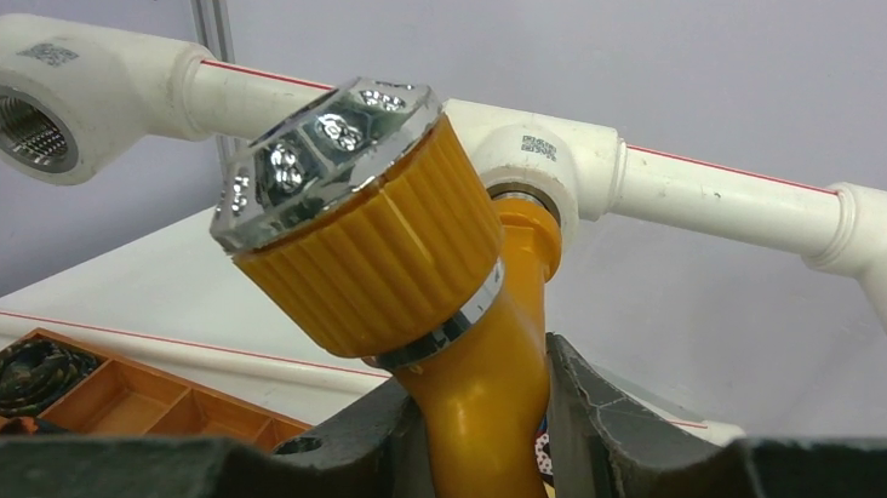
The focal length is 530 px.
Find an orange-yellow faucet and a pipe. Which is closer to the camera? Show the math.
Orange-yellow faucet: pixel (407, 265), depth ≈ 7.3 cm
Pipe: pixel (685, 193), depth ≈ 18.4 cm
Depths: 7.3 < 18.4
Closer: orange-yellow faucet
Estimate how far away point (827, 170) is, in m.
0.44
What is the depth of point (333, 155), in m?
0.07
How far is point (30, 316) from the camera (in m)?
0.56
